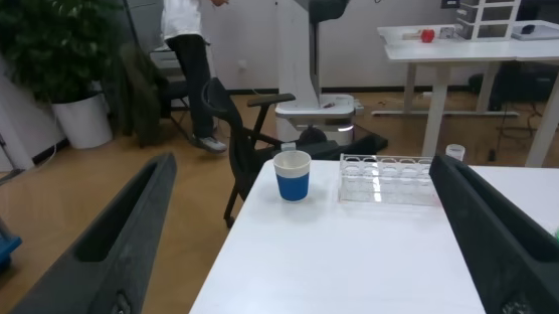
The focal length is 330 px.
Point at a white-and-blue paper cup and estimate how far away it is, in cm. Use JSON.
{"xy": [291, 160], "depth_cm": 69.0}
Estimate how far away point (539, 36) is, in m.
1.850
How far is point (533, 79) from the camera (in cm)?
281.3
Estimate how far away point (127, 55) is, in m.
2.416
